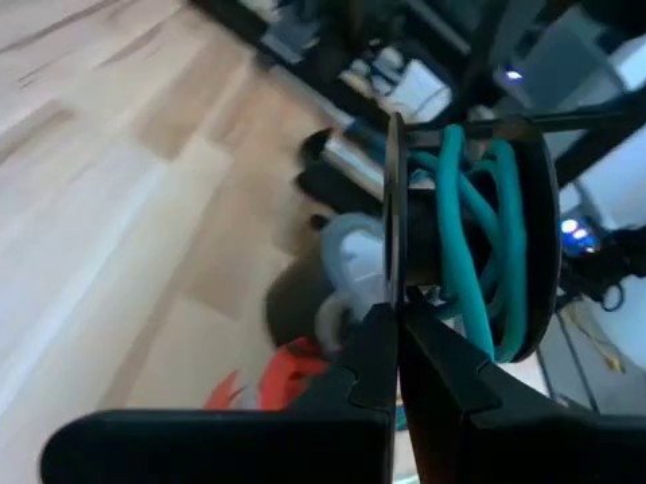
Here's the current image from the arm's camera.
[request] Which sits further from the lens, the spot at pixel (x=473, y=234) or the spot at pixel (x=582, y=321)? Answer in a sentence.
[reply] Of the spot at pixel (x=582, y=321) and the spot at pixel (x=473, y=234), the one sitting further away is the spot at pixel (x=582, y=321).
[request] What depth does the camera see the spot at pixel (x=46, y=132) at? I need it in inches. Answer in a sentence.
[reply] The spot at pixel (x=46, y=132) sits 11 inches from the camera.
[request] Which object, the spot at pixel (x=174, y=188) or the spot at pixel (x=466, y=195), has more distance to the camera? Answer in a sentence.
[reply] Measured from the camera, the farther of the spot at pixel (x=174, y=188) and the spot at pixel (x=466, y=195) is the spot at pixel (x=174, y=188).
[request] From the viewpoint of this shot, is the spot at pixel (x=439, y=248) under 7 inches away? (yes/no)
[reply] yes
[request] What distance separates the spot at pixel (x=131, y=148) from the camera? I need it in inches. Answer in a sentence.
[reply] The spot at pixel (x=131, y=148) has a depth from the camera of 13 inches.
